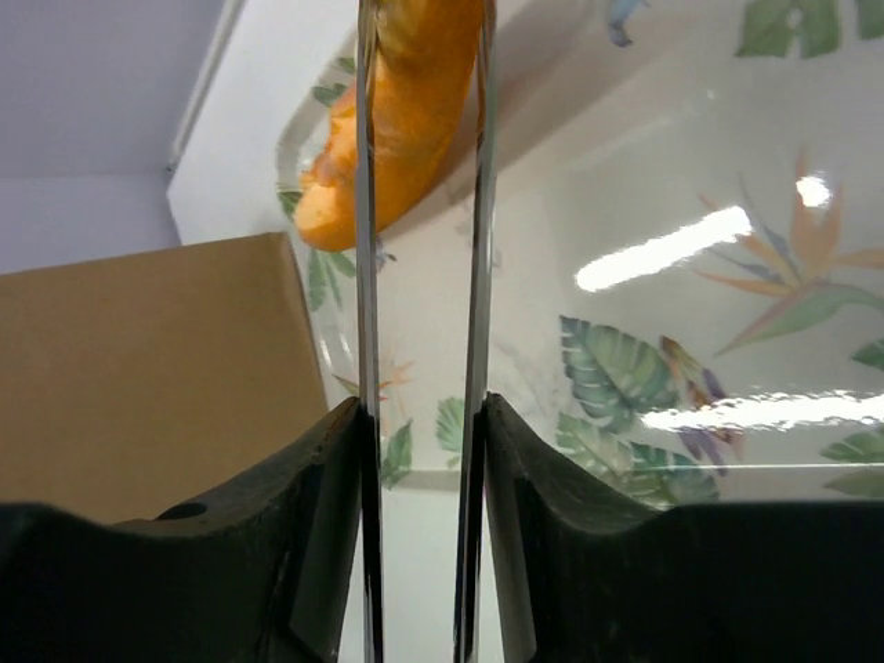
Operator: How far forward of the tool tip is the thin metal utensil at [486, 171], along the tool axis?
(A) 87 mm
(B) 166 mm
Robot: B
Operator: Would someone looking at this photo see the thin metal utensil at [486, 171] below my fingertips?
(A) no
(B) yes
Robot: A
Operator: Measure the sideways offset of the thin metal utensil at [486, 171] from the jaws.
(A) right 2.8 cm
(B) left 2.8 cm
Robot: A
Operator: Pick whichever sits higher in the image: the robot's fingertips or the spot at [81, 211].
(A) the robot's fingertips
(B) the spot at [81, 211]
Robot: B
